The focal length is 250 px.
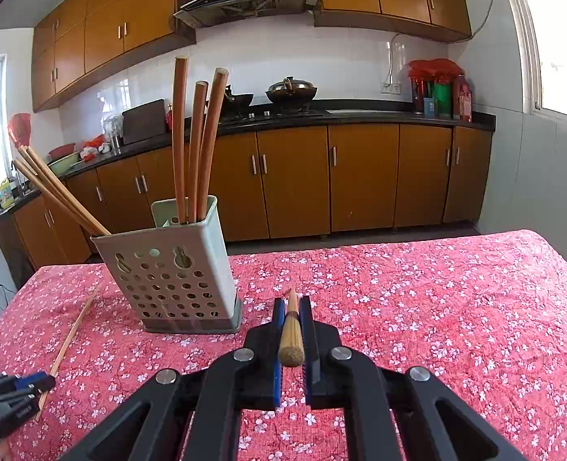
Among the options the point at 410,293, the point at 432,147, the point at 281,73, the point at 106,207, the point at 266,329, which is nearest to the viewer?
the point at 266,329

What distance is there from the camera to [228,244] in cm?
165.2

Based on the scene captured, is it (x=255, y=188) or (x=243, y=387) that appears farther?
(x=255, y=188)

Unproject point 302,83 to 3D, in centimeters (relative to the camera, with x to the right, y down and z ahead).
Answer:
(10.4, -87.3, 131.8)

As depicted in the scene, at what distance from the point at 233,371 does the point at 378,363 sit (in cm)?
20.0

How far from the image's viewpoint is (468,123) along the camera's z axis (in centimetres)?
116.1

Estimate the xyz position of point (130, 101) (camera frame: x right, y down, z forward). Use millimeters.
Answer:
(-1287, -1092, 1626)

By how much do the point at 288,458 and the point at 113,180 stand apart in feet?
5.720

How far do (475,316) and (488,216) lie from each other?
5.454ft

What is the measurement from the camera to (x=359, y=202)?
57.06 inches

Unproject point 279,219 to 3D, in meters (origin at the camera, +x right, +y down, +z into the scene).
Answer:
(-0.022, -0.064, 1.511)

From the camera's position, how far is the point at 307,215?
1.496m

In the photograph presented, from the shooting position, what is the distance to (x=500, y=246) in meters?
0.343

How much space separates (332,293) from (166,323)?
0.681ft

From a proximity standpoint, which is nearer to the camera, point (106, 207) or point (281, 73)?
point (106, 207)

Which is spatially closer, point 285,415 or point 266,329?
point 266,329

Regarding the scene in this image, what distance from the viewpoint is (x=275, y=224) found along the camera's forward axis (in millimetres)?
1526

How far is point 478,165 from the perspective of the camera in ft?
4.180

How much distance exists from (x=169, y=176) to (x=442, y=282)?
4.749 feet

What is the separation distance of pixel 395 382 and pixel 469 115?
1.817 metres

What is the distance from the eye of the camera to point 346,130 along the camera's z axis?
124.7 cm

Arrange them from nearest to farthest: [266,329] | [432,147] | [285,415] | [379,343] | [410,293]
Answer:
[266,329] < [285,415] < [379,343] < [410,293] < [432,147]

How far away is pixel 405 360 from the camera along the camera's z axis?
20.4 centimetres
